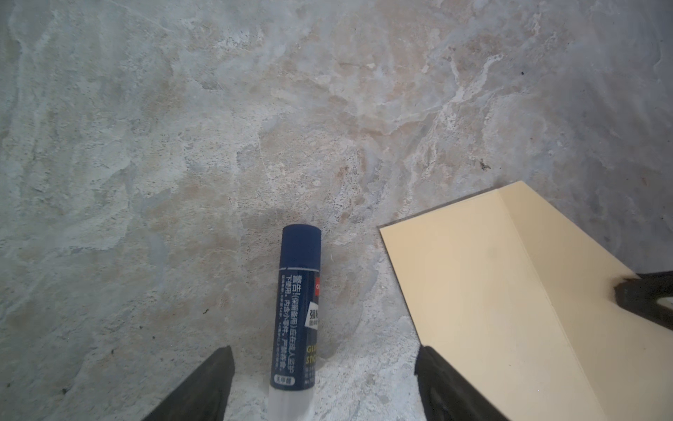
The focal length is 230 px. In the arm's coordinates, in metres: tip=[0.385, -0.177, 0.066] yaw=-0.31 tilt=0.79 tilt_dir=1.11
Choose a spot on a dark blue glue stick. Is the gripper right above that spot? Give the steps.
Dark blue glue stick: at (297, 310)
Where the gripper would land: (313, 346)
Error right in the picture ≈ -0.009 m
Error up in the picture ≈ 0.017 m
Picture right, in the arm's axes = (cos(yaw), sin(yaw)) = (cos(-0.31), sin(-0.31)) = (0.952, -0.305)
Picture up, in the arm's axes = (-sin(yaw), cos(yaw)) = (0.305, 0.952)
Move = error right × picture right + error up × picture up = -0.009 × (0.952, -0.305) + 0.017 × (0.305, 0.952) = (-0.003, 0.019) m
New position = tip + move = (0.385, -0.177) + (-0.003, 0.019) = (0.382, -0.158) m
Length of the move = √((-0.003)² + 0.019²) = 0.019 m
Lined up (within 0.02 m)? 0.019 < 0.02, so yes
